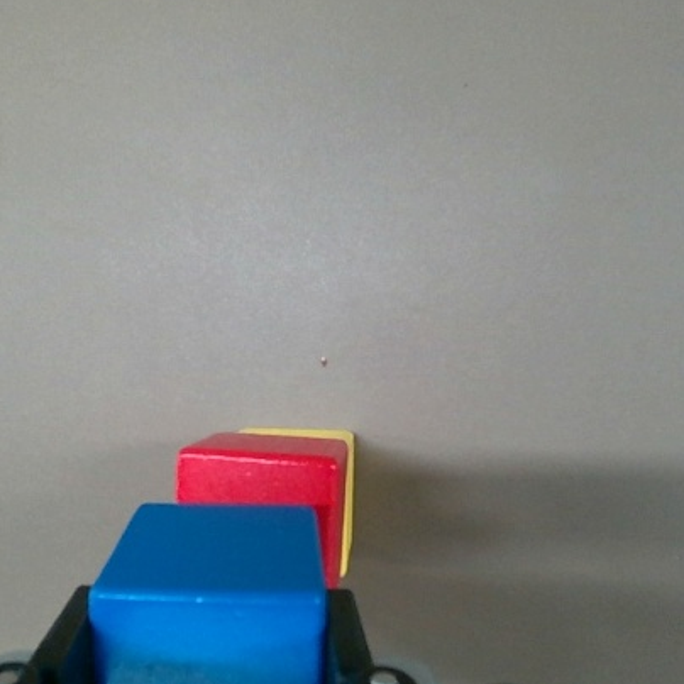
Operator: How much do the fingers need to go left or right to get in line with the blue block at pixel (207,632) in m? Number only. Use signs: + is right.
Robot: -0.001
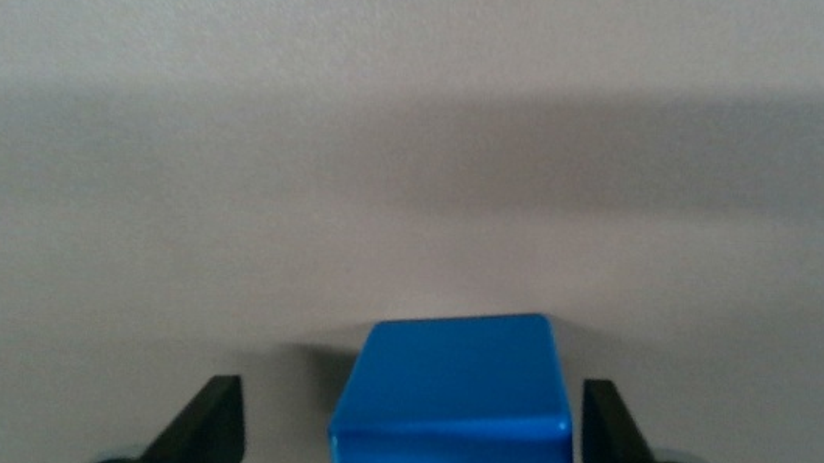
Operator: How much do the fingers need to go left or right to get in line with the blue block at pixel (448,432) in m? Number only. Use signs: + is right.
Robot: 0.008
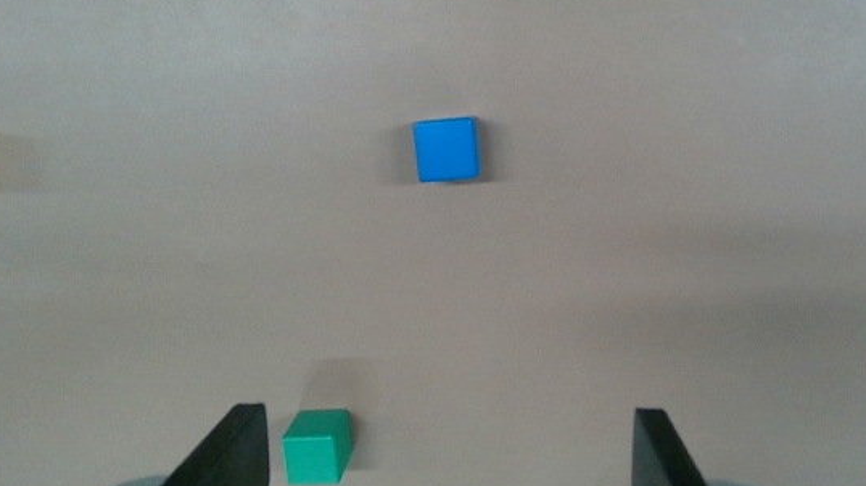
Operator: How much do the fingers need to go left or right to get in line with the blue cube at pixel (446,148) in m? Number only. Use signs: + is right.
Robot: -0.028
